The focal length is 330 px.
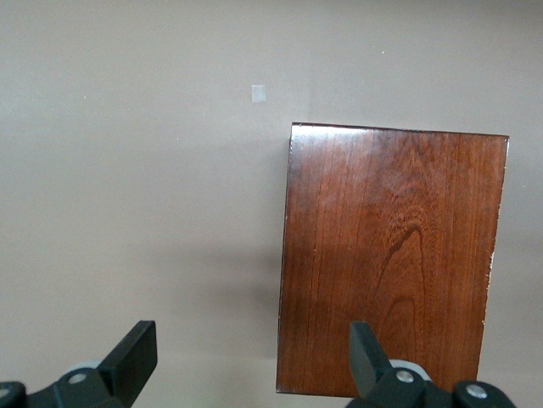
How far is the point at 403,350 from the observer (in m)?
0.41

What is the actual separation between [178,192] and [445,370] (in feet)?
1.64

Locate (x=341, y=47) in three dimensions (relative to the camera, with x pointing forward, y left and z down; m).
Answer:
(0.575, -0.118, -0.282)

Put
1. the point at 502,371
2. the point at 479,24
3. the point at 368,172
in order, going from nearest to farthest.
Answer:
the point at 368,172 < the point at 479,24 < the point at 502,371

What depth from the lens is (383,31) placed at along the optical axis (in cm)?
57.1

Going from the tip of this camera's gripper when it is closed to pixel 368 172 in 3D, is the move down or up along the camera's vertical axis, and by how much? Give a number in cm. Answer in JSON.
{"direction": "up", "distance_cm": 10.4}

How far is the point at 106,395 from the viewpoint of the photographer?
99 millimetres

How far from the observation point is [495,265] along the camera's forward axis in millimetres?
612

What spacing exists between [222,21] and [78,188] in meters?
0.40

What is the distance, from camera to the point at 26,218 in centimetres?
62.1

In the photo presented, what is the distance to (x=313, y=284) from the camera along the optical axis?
0.41 metres

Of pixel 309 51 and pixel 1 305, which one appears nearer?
pixel 309 51

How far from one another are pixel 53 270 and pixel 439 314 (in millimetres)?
672

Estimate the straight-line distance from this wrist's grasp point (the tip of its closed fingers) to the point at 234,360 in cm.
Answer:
54.0

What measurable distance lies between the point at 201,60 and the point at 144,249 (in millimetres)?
362

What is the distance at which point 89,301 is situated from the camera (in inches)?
25.09

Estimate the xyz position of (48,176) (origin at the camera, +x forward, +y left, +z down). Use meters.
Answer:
(0.611, 0.423, -0.059)

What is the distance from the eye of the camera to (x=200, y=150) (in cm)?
60.1

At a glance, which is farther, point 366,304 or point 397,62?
point 397,62

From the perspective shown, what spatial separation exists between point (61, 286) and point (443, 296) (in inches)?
26.24

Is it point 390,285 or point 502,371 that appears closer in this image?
point 390,285

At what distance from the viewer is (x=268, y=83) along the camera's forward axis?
58.5 centimetres

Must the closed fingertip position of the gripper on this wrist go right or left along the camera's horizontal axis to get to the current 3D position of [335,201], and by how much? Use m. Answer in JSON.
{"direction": "right", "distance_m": 0.084}

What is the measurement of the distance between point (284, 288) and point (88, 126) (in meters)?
0.47

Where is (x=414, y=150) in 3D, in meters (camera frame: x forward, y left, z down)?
(0.387, -0.166, -0.068)

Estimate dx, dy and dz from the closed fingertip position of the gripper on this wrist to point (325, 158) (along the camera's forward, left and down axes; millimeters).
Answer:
(226, -71, -120)

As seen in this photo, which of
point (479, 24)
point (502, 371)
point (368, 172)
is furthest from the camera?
point (502, 371)
